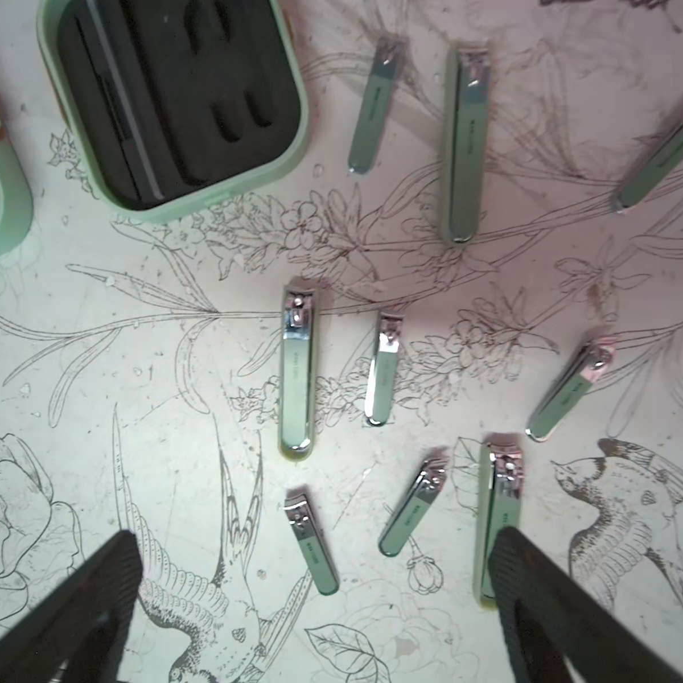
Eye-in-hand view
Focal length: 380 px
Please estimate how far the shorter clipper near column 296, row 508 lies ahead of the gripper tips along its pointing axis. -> 3.2 inches from the fingertips.
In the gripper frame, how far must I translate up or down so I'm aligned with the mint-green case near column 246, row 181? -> Just 2.7 inches up.
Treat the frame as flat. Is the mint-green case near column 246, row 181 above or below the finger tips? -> The mint-green case near column 246, row 181 appears above the finger tips in the frame.
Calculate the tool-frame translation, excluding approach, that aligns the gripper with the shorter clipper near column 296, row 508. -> Go 0.5 inches left and 3.1 inches down.
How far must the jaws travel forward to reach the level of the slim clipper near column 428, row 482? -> The slim clipper near column 428, row 482: 3.2 inches.
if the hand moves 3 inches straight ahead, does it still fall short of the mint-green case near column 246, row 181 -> yes
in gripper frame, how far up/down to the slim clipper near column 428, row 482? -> You'd move 2.4 inches down.
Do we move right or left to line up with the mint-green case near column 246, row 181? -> Left, judging by the image.
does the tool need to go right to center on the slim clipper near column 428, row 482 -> yes
